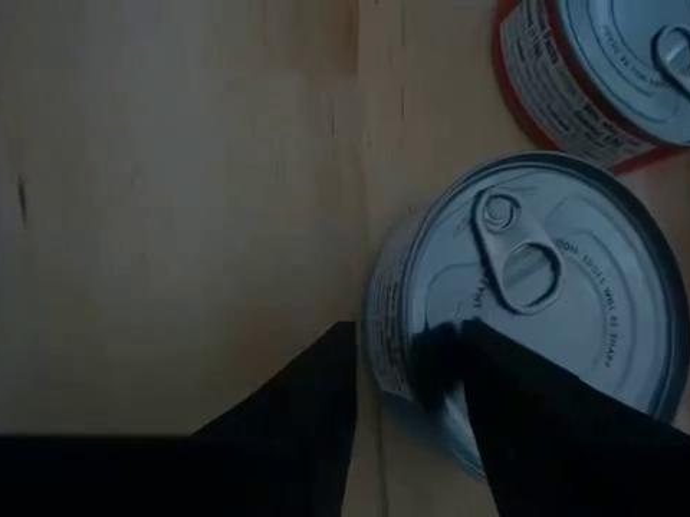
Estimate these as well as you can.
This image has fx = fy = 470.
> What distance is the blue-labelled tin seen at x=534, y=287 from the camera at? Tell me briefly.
Maybe 11.4 cm.
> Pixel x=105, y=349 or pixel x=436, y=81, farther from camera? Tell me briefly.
Pixel x=436, y=81.
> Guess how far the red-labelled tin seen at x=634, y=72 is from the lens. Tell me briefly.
I'd say 13.4 cm.
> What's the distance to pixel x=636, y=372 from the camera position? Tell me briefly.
Maybe 11.6 cm.
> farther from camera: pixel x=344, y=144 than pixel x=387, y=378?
yes
